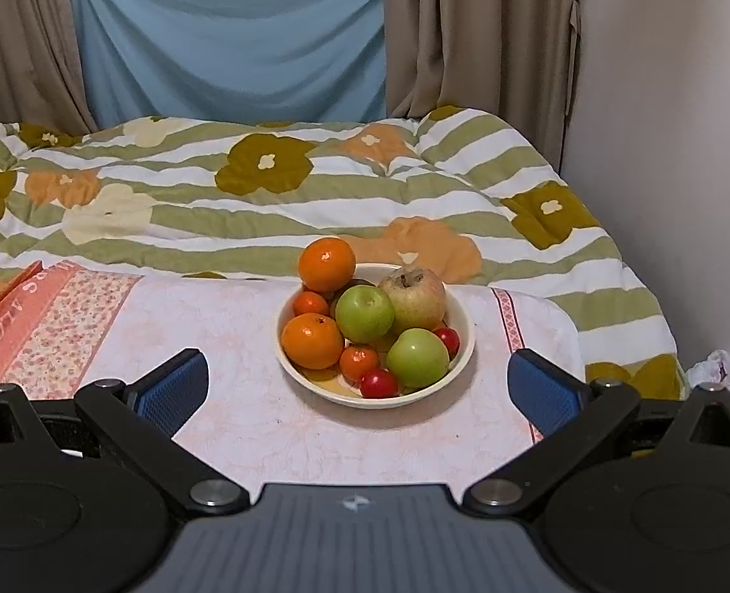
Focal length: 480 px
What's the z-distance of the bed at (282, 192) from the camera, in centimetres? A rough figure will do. Roughly 107 cm
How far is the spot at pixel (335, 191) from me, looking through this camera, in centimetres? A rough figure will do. Roughly 104 cm
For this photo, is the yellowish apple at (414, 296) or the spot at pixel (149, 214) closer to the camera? The yellowish apple at (414, 296)
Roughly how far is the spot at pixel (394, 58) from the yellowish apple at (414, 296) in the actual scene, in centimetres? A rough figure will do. Roughly 117 cm
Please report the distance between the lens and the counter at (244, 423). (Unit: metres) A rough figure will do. Roughly 0.42 m
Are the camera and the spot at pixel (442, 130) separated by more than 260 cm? Nope
